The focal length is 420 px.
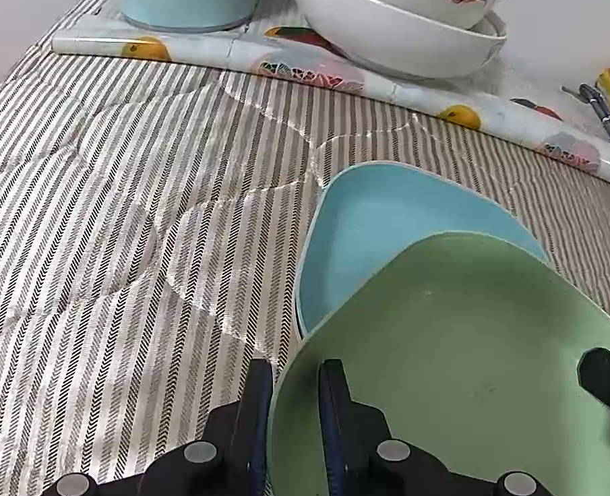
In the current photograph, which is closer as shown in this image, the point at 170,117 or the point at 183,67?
the point at 170,117

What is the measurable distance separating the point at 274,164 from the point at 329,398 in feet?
0.578

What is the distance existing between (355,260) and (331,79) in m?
0.151

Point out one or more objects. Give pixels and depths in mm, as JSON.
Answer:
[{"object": "nested bowls", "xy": [394, 0], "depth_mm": 257}, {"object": "blue plate", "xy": [402, 222], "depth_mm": 229}]

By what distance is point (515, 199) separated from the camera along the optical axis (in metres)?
0.286

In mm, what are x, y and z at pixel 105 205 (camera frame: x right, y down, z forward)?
(-110, -25, 210)

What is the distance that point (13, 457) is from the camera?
132 mm

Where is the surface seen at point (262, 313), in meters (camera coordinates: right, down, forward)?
(-0.020, 0.032, 0.197)

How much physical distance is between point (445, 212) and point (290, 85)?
150 millimetres

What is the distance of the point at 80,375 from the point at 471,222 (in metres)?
0.224

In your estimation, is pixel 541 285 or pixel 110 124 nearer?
pixel 541 285

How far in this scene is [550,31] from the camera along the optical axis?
406 millimetres

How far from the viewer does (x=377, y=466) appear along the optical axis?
7.2 cm

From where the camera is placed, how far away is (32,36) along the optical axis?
1.354 feet

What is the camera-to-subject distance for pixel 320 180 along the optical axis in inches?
9.84

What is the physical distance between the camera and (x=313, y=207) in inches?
9.37

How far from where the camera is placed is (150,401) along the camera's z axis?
0.534ft

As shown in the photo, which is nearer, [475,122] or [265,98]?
[265,98]
